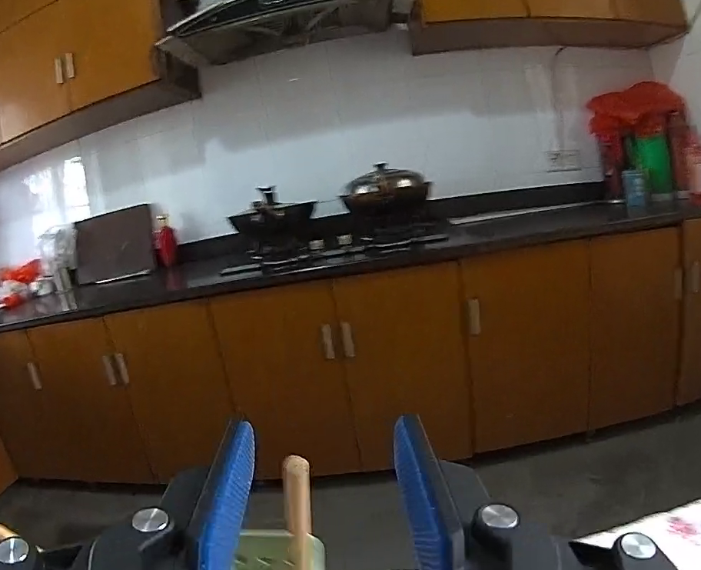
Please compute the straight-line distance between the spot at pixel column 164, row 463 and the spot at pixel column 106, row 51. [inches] 57.8 inches.
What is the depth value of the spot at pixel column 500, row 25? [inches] 54.4 inches.
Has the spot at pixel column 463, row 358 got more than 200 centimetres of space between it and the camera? No.
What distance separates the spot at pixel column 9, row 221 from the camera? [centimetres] 189.3 centimetres.
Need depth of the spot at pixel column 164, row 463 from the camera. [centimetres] 145.8 centimetres.
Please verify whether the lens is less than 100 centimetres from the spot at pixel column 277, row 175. No.
